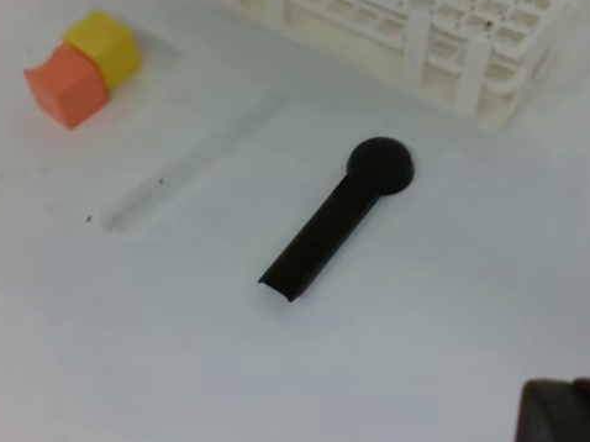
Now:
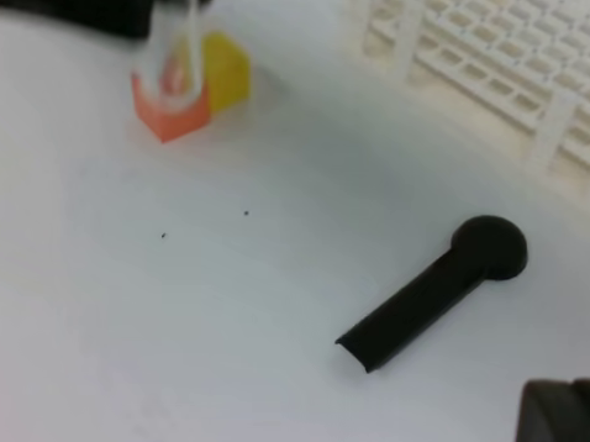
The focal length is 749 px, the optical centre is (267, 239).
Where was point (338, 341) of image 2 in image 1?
[261, 280]
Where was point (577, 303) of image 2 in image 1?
[462, 199]
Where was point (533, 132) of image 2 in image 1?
[401, 52]
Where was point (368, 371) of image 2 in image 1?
[290, 300]
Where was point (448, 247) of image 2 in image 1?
[345, 173]
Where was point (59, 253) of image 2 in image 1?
out of view
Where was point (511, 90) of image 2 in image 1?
[377, 16]
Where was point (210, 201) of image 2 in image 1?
[124, 177]
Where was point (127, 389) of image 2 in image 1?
[85, 362]
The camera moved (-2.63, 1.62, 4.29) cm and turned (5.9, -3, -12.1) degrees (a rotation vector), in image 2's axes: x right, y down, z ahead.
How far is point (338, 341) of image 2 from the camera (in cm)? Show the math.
Match in image 1: (261, 280)
Lens distortion: small
Corrected for the turn = (261, 280) rotated by (-5.9, 3, 12.1) degrees = (283, 360)
Shift in x = 283 - 338 = -55 px
Pixels from centre = 283 - 267 = 16 px
Depth = (focal length * move right - pixels from centre * move ahead) / shift = (749 * (-2.63) - 16 * 4.29) / (-55) = (-1969.87 - 68.64) / (-55) = -2038.51 / (-55) = 37.1 cm
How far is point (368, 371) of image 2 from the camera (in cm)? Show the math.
Match in image 1: (290, 300)
Lens distortion: small
Corrected for the turn = (290, 300) rotated by (-5.9, 3, 12.1) degrees = (308, 386)
Shift in x = 308 - 368 = -60 px
Pixels from centre = 308 - 267 = 41 px
Depth = (focal length * move right - pixels from centre * move ahead) / shift = (749 * (-2.63) - 41 * 4.29) / (-60) = (-1969.87 - 175.89) / (-60) = -2145.76 / (-60) = 35.8 cm
